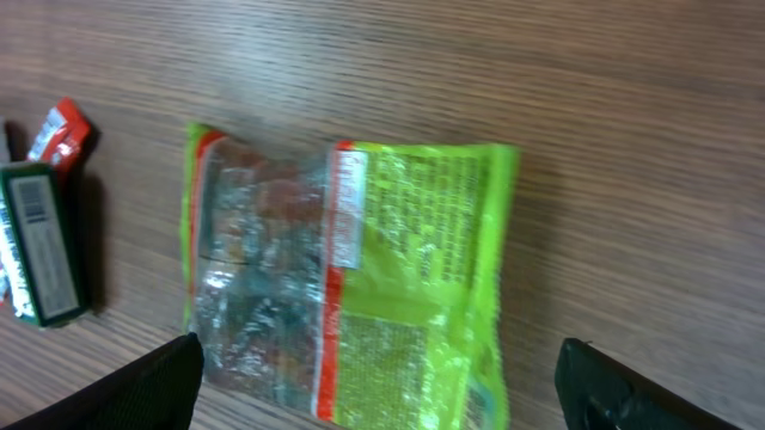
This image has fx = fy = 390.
After exchanging the two side halves of this picture, would the right half contain the barcode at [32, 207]?
A: no B: yes
B
If the barcode slid sideways at a constant speed, which way, left or right, would get it out of the photo sooner?
A: left B: right
A
